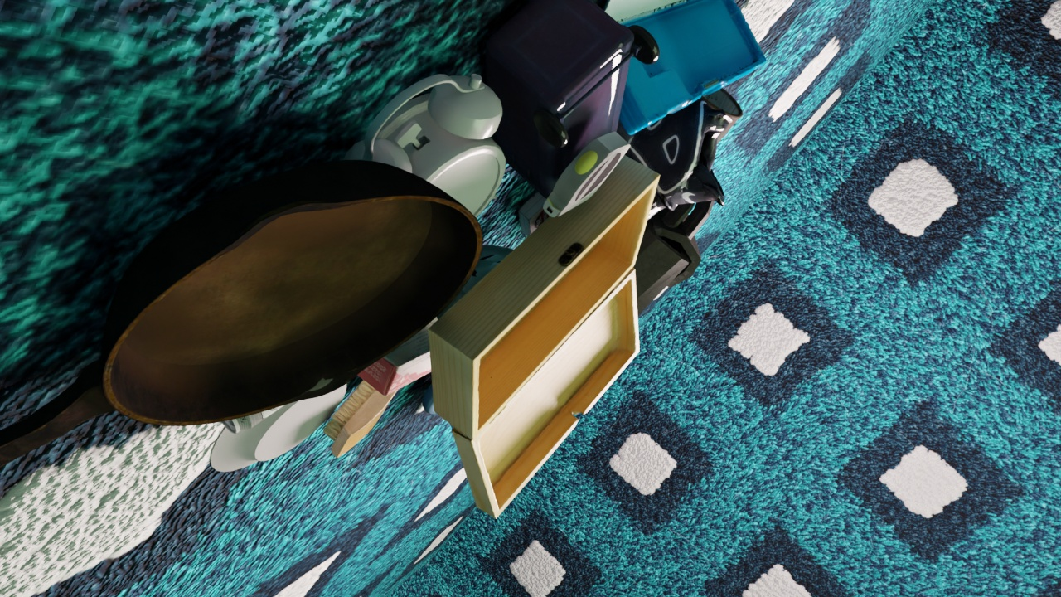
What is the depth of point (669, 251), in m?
0.903
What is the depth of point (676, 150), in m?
0.749
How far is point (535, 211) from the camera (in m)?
0.833
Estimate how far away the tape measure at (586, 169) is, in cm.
56.4
